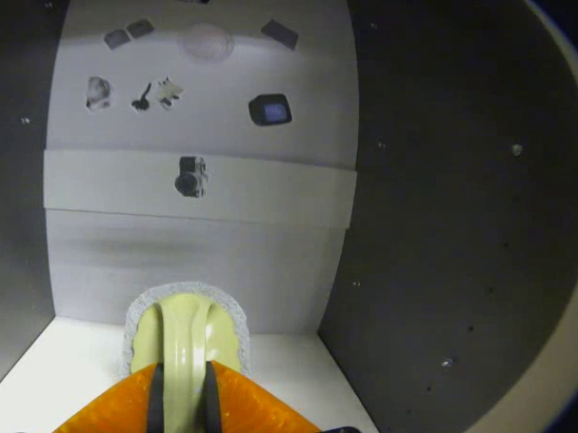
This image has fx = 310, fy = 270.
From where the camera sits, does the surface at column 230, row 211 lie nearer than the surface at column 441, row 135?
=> No
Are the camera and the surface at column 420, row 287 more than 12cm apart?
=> Yes
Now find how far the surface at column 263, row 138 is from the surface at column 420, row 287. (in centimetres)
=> 22.7cm
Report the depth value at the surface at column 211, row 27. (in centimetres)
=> 28.5cm
